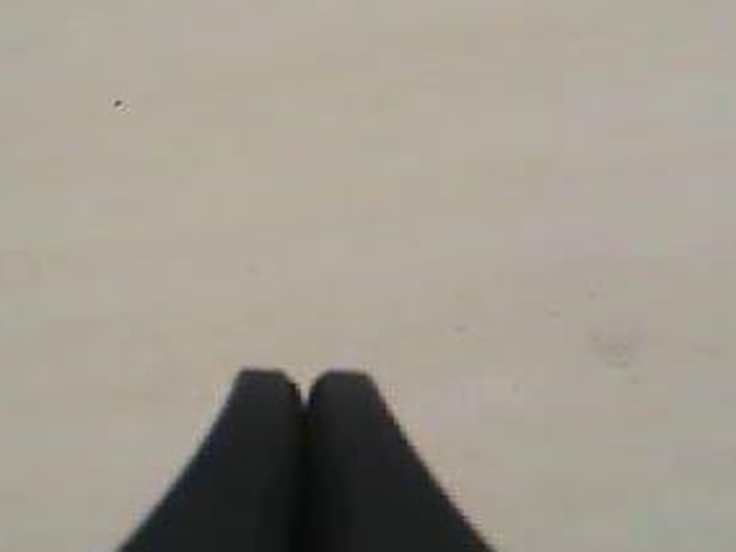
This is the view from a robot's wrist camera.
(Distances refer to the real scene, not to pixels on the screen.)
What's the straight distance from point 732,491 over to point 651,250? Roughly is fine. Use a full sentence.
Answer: Point 732,491 and point 651,250 sit about 102 mm from each other.
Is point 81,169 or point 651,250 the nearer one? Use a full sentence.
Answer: In this photo, of point 81,169 and point 651,250, the one closer to the camera is point 651,250.
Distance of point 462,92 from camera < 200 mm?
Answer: No
